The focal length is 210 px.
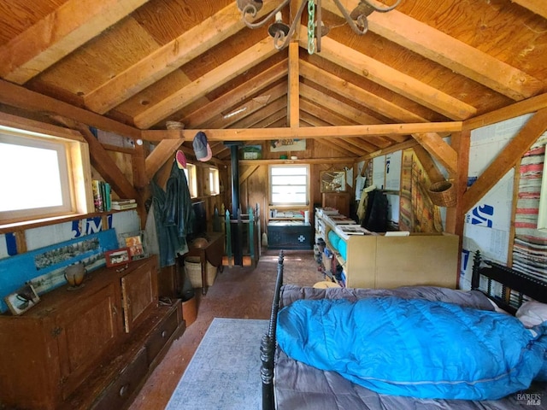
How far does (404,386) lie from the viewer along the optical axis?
1021mm

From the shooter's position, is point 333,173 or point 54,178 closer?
point 54,178

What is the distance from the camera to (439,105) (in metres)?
1.90

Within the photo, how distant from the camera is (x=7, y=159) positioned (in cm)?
129

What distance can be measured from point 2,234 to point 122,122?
4.39 feet

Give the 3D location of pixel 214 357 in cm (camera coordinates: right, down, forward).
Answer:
(-53, 139, 194)

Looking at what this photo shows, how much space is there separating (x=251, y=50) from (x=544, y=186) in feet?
7.82

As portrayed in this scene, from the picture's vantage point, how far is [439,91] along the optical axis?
1.85m

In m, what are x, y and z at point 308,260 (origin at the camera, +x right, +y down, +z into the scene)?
(0.71, 1.10, 4.27)

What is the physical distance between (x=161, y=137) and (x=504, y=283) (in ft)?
11.0

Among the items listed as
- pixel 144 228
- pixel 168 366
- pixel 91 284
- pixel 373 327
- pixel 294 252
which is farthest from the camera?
pixel 294 252

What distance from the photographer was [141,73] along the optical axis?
1582 mm

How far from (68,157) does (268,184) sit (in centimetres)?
381

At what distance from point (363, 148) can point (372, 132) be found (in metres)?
1.77

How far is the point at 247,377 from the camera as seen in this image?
1.74 metres

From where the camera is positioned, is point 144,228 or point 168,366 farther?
point 144,228

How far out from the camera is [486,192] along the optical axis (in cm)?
184

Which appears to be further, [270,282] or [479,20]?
[270,282]

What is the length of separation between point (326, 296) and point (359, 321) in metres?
0.60

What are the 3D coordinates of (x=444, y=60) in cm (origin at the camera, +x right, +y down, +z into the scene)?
(116, -99, 146)

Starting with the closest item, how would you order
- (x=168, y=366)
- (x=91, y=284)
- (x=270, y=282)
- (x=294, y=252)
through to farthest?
(x=91, y=284) < (x=168, y=366) < (x=270, y=282) < (x=294, y=252)

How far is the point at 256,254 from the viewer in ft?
13.6

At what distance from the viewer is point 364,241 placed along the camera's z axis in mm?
2178
